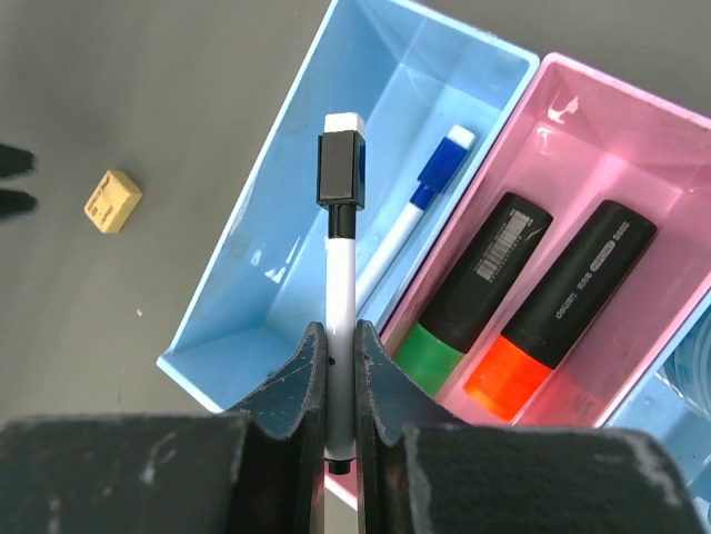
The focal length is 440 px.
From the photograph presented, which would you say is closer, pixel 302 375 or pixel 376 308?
pixel 302 375

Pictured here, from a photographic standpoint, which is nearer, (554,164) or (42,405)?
(554,164)

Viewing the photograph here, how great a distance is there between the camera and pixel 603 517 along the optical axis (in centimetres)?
3.0

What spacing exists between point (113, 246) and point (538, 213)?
9.97 inches

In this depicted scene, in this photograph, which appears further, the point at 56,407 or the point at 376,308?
the point at 56,407

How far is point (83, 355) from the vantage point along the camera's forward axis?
0.30m

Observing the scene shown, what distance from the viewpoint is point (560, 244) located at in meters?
0.20

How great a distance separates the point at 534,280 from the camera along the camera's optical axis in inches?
7.88

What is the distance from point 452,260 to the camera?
8.19 inches

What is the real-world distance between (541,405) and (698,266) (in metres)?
0.09

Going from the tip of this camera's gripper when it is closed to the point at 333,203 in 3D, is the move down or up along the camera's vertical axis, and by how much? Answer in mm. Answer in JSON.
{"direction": "up", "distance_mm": 41}

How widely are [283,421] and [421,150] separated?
171 millimetres

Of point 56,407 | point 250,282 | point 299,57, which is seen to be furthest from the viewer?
point 56,407

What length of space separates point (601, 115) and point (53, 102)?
1.050 ft

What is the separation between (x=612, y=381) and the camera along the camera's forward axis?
0.14m

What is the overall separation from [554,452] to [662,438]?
0.21 m

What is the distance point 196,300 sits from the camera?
179 millimetres

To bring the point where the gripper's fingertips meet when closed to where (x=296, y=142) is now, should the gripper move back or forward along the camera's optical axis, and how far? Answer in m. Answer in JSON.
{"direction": "forward", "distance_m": 0.027}

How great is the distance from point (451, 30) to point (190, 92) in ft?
0.56

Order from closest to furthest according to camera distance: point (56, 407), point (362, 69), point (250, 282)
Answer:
point (362, 69), point (250, 282), point (56, 407)

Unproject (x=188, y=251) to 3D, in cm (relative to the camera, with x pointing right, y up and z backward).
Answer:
(-10.1, 1.1, -26.3)

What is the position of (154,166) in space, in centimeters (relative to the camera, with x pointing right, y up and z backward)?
(-12.3, 6.4, -26.4)

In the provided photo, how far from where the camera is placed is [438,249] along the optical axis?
0.15 meters

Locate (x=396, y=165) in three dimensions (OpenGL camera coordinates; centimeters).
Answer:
(2.0, 5.2, -21.6)

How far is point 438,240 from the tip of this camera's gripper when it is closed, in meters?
0.04

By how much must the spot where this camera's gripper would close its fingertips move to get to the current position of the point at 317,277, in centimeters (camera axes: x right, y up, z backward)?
(-1.7, 1.6, -8.6)

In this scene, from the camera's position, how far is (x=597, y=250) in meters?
0.18
